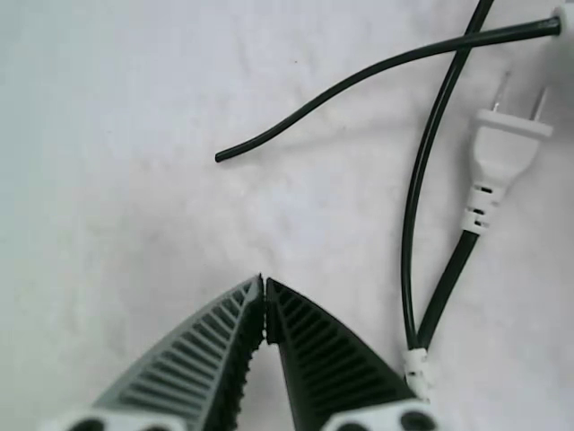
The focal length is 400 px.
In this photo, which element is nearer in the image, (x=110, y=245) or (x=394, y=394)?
(x=394, y=394)

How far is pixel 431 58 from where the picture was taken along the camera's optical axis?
152 mm

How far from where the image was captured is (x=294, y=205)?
168 millimetres

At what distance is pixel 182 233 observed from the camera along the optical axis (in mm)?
189

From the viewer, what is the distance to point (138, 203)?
202 mm

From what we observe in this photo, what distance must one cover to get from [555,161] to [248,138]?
0.12 m

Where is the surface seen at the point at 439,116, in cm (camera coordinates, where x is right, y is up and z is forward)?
(5.3, 3.5, 14.4)

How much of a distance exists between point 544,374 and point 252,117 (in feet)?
0.48

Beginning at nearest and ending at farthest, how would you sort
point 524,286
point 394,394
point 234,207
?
1. point 394,394
2. point 524,286
3. point 234,207

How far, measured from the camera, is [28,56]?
24.9cm

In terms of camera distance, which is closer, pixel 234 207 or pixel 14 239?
pixel 234 207

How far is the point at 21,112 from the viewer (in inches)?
9.71

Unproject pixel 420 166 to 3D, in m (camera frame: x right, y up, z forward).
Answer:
(0.047, 0.018, 0.146)

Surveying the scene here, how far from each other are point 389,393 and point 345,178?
0.302ft

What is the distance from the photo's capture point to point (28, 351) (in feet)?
0.74

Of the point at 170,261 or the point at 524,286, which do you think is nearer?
the point at 524,286

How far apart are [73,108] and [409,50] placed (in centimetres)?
18.3

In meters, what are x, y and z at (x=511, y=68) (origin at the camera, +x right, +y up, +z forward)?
(0.077, 0.051, 0.141)

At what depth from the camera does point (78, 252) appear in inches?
8.55

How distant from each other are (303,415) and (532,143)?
113mm

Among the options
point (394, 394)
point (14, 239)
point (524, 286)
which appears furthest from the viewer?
point (14, 239)

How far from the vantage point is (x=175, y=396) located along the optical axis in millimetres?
81

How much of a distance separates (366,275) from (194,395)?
8.8 cm
